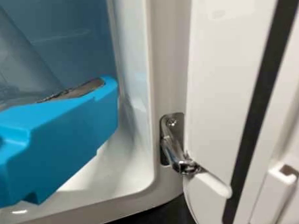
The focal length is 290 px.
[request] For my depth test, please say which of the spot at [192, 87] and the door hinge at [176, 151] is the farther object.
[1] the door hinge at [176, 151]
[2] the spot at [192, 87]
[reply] 1
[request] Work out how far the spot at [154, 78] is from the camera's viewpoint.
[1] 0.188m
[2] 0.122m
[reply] 2
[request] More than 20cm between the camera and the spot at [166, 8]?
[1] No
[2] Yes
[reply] 1
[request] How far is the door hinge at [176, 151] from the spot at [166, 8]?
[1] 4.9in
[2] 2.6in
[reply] 2
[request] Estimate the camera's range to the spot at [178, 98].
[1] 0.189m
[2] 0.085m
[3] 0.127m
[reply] 3
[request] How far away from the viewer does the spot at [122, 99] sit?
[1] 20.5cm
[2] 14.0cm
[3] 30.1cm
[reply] 1
